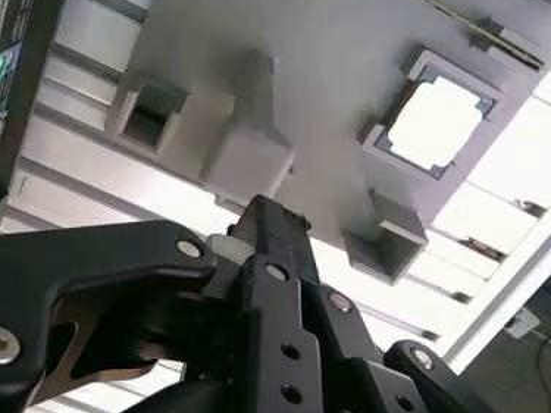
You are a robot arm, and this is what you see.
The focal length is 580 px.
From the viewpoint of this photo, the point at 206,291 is 11.2 centimeters away.
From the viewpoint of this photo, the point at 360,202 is 38.7 centimeters away.
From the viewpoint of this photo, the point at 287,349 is 9.3 centimeters away.
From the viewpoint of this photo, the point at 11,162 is 35.5 centimeters away.
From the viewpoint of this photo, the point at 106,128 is 36.2 centimeters away.
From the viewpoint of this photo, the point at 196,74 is 34.7 centimeters away.
